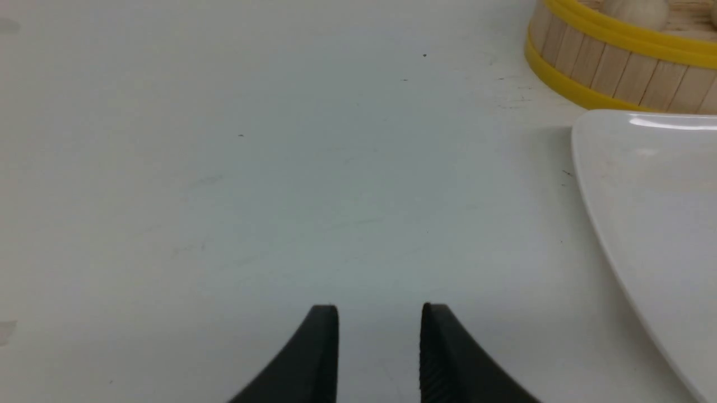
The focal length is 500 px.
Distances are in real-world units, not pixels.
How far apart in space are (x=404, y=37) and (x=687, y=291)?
317 mm

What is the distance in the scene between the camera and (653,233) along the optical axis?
11.08 inches

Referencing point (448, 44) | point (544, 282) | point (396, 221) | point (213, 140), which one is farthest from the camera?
point (448, 44)

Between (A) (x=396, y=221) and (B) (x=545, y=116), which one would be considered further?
(B) (x=545, y=116)

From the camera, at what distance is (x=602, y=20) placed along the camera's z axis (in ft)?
1.160

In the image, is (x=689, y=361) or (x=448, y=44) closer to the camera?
(x=689, y=361)

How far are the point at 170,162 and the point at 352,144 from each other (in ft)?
0.397

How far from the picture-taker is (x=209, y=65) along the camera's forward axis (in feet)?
1.390

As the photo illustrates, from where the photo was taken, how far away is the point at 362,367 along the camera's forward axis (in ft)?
0.751

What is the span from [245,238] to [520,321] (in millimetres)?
152

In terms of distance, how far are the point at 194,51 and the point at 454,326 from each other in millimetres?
410

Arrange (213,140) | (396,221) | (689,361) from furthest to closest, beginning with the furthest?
1. (213,140)
2. (396,221)
3. (689,361)

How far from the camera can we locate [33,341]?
237mm

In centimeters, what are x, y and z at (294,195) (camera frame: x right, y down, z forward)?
(-4.1, -0.8, 31.0)

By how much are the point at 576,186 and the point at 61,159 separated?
0.330m

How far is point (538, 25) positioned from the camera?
1.332ft

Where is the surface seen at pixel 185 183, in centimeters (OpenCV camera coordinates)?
(-11.0, -1.5, 31.7)

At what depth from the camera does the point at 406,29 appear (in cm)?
47.9

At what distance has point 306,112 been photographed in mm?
376

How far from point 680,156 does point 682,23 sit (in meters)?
0.171

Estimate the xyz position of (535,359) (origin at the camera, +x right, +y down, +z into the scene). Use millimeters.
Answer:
(79, 69, 232)

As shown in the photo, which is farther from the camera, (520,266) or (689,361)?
(520,266)

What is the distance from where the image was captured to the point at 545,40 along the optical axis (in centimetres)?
39.9
